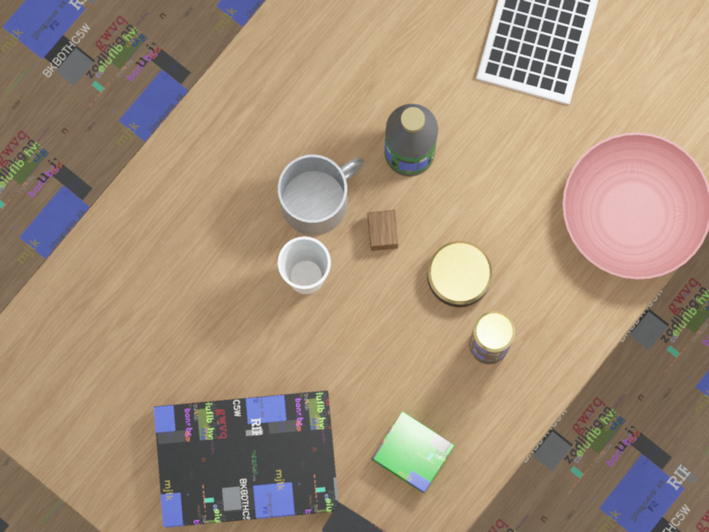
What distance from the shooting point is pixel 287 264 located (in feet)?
9.958

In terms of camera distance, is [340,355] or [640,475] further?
[640,475]

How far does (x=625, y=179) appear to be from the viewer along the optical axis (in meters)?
3.098

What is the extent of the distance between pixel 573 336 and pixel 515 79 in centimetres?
35.4

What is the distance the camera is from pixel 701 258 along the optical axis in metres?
3.865

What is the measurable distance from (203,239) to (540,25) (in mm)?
539

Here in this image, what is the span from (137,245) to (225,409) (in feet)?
0.837

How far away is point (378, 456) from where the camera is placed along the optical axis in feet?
9.893

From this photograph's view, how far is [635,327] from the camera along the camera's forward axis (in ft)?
12.620

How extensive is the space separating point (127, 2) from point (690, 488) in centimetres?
125.0

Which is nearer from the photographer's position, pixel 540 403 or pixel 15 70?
pixel 540 403

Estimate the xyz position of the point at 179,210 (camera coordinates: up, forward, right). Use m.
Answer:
(0.074, 3.098, -0.234)

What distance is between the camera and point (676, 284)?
385.8cm

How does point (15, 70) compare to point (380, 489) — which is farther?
point (15, 70)

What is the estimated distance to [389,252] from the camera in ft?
10.131

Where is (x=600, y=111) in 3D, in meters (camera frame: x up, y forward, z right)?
(0.208, 3.119, 0.332)

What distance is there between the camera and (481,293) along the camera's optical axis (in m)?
3.045
